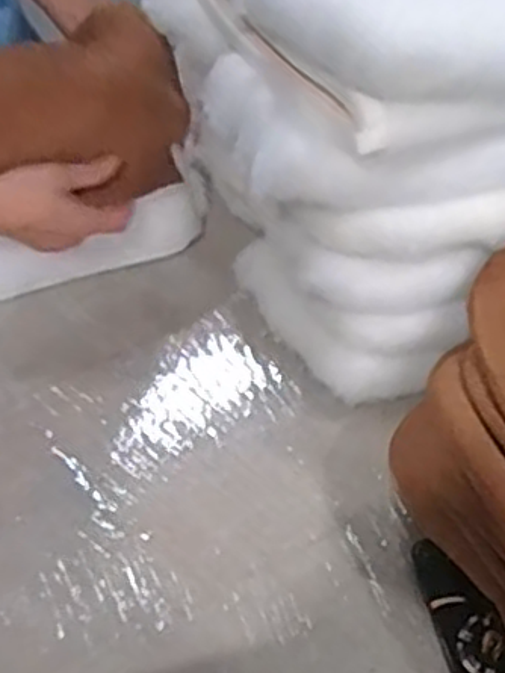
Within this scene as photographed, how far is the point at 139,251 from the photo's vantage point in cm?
97.1

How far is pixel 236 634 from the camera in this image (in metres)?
0.696

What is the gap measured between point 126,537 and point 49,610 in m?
0.090

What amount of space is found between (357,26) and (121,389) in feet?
1.489

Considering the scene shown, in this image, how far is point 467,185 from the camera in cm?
69.6

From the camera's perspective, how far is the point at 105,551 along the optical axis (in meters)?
0.773

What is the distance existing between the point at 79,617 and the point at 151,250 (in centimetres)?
42.0

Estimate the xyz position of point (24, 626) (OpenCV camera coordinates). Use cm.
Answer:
(-18.9, 24.5, 72.6)

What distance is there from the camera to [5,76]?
2.972 ft

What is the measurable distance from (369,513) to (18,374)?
1.275 feet

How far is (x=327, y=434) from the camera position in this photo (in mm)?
829

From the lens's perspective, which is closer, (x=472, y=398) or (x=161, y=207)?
(x=472, y=398)

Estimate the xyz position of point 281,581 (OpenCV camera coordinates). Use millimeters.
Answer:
(25, 213, 728)

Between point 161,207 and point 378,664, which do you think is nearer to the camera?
point 378,664

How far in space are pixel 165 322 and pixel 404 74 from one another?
0.439 m

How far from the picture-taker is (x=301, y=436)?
2.725ft

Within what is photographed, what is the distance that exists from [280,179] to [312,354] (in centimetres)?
19.2

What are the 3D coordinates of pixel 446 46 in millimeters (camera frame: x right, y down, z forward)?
(131, -190, 591)

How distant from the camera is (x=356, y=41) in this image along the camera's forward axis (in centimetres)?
59.8

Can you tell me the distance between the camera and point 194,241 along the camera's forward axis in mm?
1019
